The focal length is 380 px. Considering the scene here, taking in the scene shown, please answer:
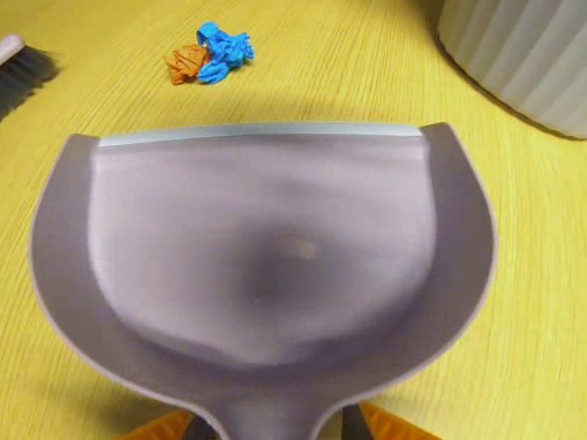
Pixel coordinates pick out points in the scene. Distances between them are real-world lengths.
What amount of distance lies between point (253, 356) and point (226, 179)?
99 mm

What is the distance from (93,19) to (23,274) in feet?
1.025

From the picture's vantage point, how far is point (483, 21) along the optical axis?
200mm

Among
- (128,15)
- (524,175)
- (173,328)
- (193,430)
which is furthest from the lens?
(128,15)

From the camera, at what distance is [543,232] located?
0.192 meters

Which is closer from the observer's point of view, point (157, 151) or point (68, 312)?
point (68, 312)

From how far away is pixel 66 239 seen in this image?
0.155 meters

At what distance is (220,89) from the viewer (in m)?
0.232

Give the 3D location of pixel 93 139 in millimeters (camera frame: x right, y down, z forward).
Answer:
(-114, -55, 187)

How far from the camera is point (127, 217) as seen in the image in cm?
17.7

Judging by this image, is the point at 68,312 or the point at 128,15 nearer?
the point at 68,312

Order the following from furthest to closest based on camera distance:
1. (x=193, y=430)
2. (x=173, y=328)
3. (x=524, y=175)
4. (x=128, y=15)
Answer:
(x=128, y=15)
(x=524, y=175)
(x=173, y=328)
(x=193, y=430)

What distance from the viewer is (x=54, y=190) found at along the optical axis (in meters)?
0.154

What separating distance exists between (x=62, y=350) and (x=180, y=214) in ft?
0.329

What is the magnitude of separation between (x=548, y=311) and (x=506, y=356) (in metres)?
0.043

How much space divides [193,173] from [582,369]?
258 millimetres

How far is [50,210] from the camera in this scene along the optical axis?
149mm

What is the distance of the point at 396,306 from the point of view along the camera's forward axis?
0.163m

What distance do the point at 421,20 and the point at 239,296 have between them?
13.16 inches

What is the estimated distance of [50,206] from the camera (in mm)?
149

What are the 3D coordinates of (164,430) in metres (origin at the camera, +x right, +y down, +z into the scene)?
(-0.046, 0.085, 0.107)

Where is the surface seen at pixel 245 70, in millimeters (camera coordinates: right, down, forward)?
(-33, -121, 242)
